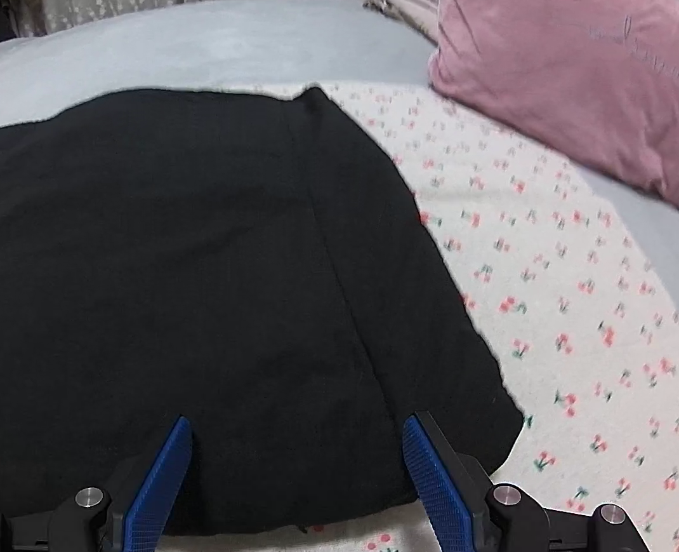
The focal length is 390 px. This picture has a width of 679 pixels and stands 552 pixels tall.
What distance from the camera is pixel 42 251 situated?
162 millimetres

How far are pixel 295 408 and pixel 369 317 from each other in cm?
4.9

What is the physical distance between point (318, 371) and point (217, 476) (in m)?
0.052

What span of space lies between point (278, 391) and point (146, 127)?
0.705ft

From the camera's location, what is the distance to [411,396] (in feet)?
0.453

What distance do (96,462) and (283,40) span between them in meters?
0.643

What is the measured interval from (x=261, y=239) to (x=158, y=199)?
6.4 centimetres

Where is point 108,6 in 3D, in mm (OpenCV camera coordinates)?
(-1145, -1482, 1443)

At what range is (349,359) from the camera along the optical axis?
145mm

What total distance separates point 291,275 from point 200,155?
11.0 centimetres

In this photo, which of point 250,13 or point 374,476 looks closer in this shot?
point 374,476

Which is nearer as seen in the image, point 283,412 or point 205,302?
point 283,412

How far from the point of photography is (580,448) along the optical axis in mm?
160

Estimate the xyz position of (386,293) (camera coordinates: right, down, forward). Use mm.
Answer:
(20, 7, 168)

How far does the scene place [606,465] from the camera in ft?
0.502

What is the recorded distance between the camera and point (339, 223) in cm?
19.5

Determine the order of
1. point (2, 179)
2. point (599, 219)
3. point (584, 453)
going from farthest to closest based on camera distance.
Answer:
point (599, 219)
point (2, 179)
point (584, 453)

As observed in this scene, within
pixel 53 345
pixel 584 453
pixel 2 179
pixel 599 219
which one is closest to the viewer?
pixel 53 345

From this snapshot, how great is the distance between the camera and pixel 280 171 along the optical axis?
22.0cm

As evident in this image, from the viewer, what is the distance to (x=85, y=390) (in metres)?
0.124

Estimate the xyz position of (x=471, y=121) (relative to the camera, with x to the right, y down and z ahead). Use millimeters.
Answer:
(147, -171, 393)

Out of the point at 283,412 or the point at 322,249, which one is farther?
the point at 322,249

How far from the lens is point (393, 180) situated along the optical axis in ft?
0.725
